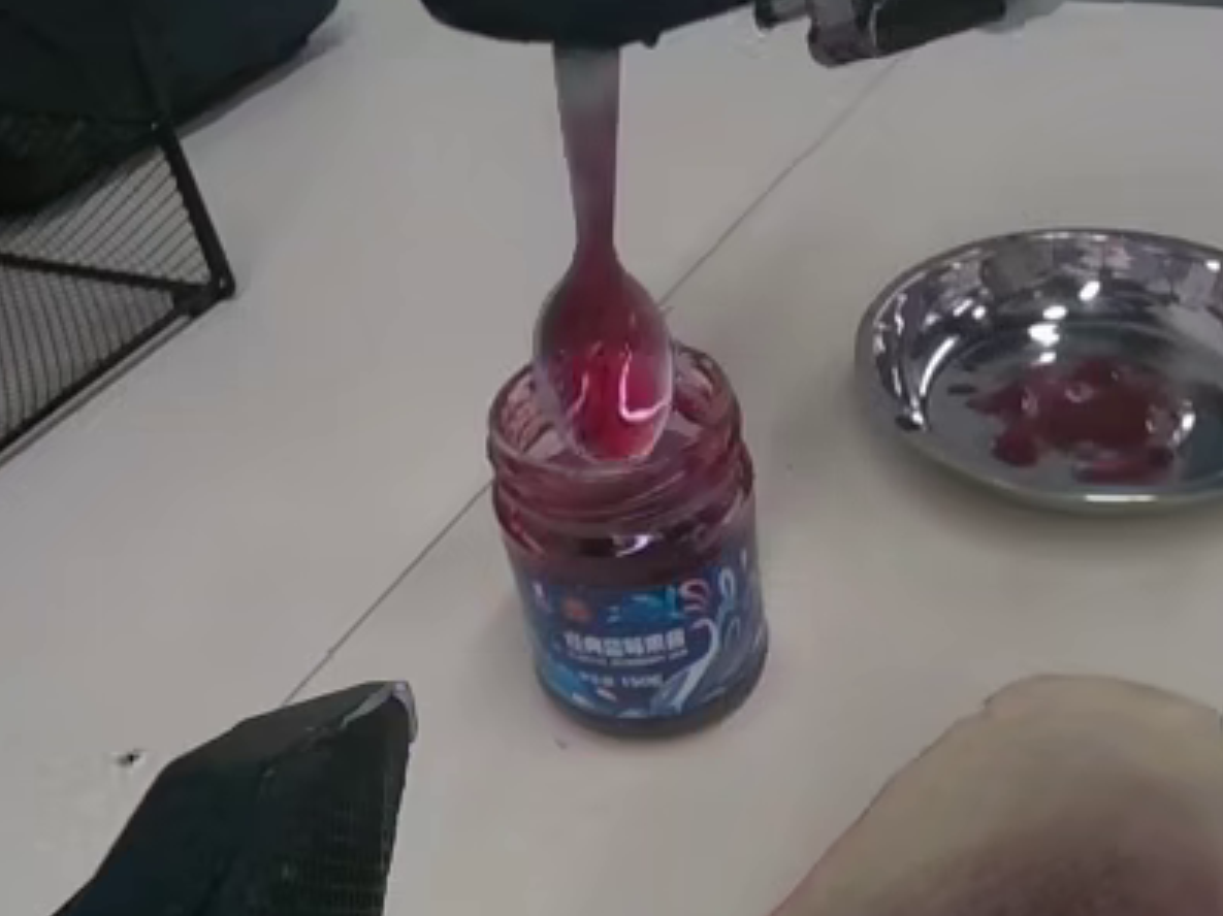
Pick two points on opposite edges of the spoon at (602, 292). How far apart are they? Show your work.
True span ≈ 7.5 cm
Opposite edges: (602, 54), (602, 459)
Apparent span = 459 − 54 = 405 px
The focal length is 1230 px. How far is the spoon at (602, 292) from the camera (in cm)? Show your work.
Depth = focal length × true span ÷ apparent span = 1230 × 7.5 ÷ 405 = 22.8 cm
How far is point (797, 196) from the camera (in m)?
0.498
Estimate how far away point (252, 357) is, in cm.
43.9
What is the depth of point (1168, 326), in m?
0.386
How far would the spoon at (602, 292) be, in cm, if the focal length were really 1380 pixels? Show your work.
Depth = focal length × true span ÷ apparent span = 1380 × 7.5 ÷ 405 = 25.6 cm
